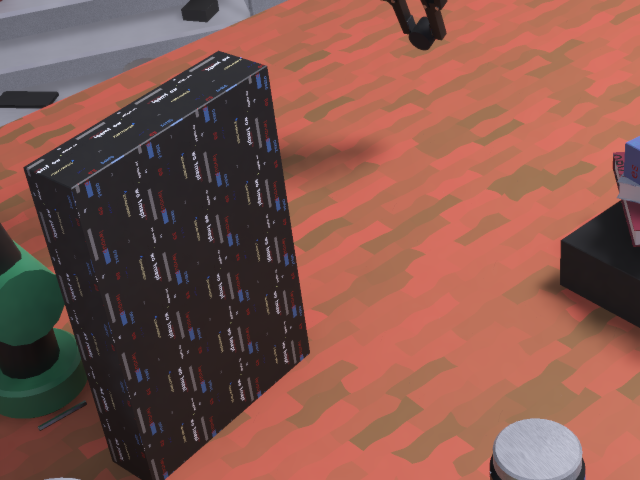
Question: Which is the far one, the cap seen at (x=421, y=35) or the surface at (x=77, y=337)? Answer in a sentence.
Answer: The cap seen at (x=421, y=35) is deeper.

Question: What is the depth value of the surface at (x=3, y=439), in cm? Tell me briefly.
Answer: Approximately 107.6 centimetres.

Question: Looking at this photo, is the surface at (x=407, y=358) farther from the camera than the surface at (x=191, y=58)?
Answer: no

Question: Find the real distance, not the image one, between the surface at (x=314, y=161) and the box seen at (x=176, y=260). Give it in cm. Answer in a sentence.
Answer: That's roughly 49.7 centimetres.

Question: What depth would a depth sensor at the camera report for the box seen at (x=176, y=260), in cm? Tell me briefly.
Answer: Approximately 93.3 centimetres.

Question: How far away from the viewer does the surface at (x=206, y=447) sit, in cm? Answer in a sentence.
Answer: Its depth is about 104.0 centimetres.

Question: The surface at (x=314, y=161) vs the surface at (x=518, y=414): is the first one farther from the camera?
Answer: yes

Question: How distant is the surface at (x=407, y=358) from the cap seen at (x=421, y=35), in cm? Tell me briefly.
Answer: 38.1 centimetres

